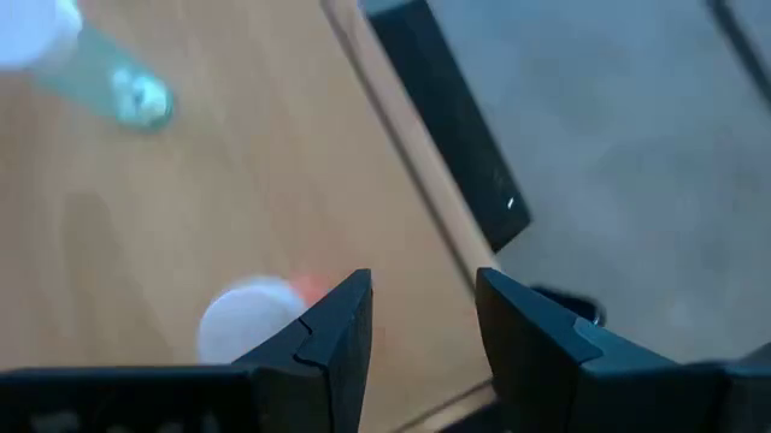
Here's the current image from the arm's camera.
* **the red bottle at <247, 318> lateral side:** Left
